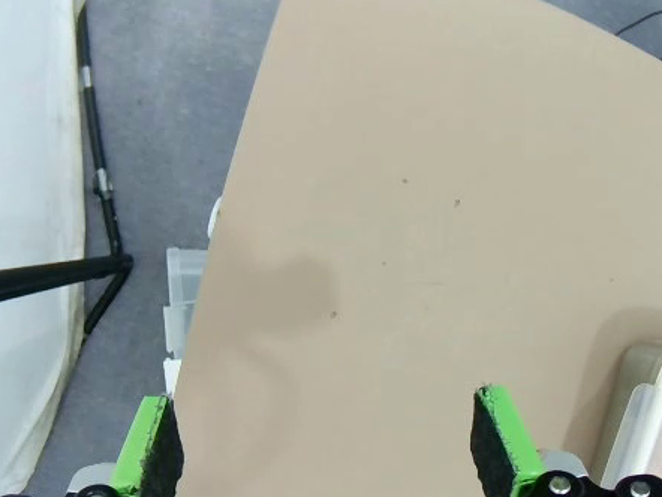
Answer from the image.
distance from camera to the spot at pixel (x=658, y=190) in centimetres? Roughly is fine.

32 cm

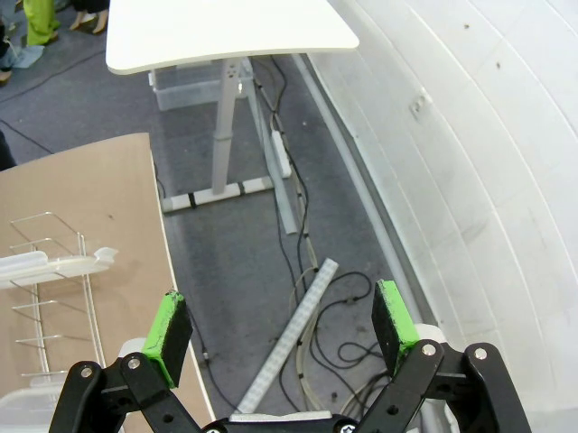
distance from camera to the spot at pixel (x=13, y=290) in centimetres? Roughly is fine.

35 cm

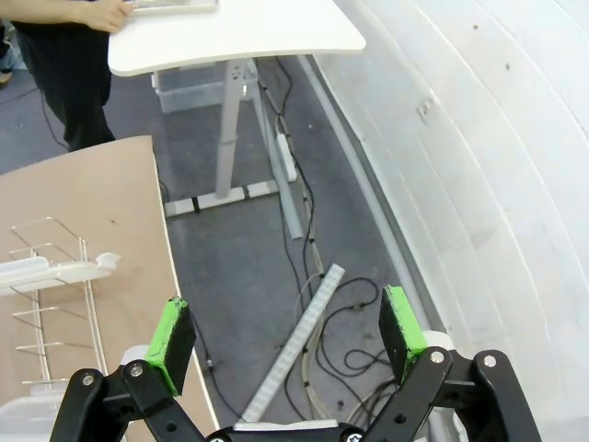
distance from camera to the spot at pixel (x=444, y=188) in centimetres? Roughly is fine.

120 cm

